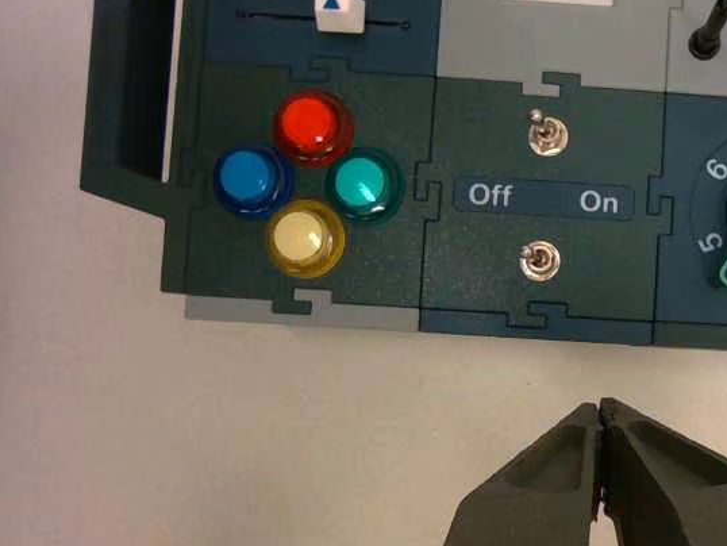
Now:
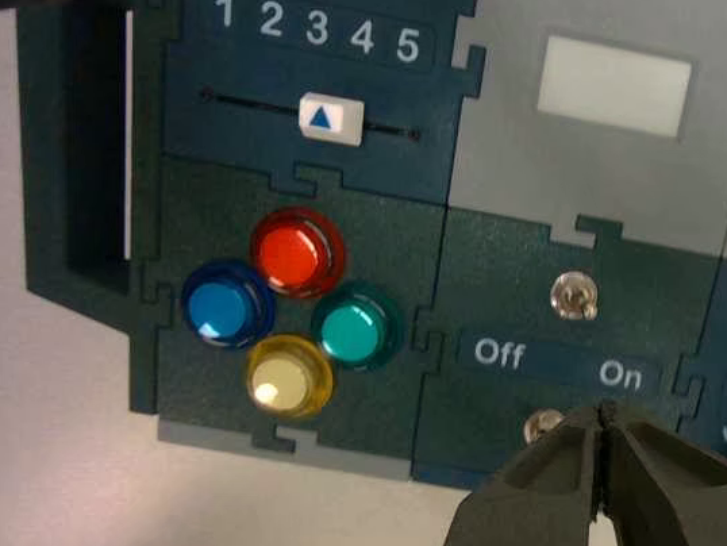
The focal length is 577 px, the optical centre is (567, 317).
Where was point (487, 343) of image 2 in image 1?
[479, 187]
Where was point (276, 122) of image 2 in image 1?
[296, 26]
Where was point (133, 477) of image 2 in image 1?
[146, 449]
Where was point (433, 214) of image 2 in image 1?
[425, 84]
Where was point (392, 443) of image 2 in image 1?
[401, 293]
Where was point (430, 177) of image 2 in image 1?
[421, 55]
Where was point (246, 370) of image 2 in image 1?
[267, 236]
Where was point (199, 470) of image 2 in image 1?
[212, 433]
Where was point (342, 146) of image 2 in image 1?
[349, 35]
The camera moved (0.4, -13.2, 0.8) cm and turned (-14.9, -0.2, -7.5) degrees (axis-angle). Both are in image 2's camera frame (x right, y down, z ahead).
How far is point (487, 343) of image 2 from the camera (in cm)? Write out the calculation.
Match in image 1: (479, 187)
Lens distortion: small
With the camera's turn undone = (479, 187) rotated by (14.9, 0.2, 7.5) degrees = (502, 4)
Shift in y = 4 - 343 = -339 px
Pixels from centre = 4 - 317 = -313 px
Depth = (focal length × move down - pixels from centre × move ahead) / shift = (577 × (-13.2) - (-313) × 0.8) / (-339) = (-7616.4 - (-250.4)) / (-339) = -7366 / (-339) = 21.7 cm
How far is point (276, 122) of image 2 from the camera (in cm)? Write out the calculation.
Match in image 1: (296, 26)
Lens distortion: small
With the camera's turn undone = (296, 26) rotated by (14.9, 0.2, 7.5) degrees = (303, -239)
Shift in y = -239 - 122 = -361 px
Pixels from centre = -239 - 317 = -556 px
Depth = (focal length × move down - pixels from centre × move ahead) / shift = (577 × (-13.2) - (-556) × 0.8) / (-361) = (-7616.4 - (-444.8)) / (-361) = -7171.6 / (-361) = 19.9 cm
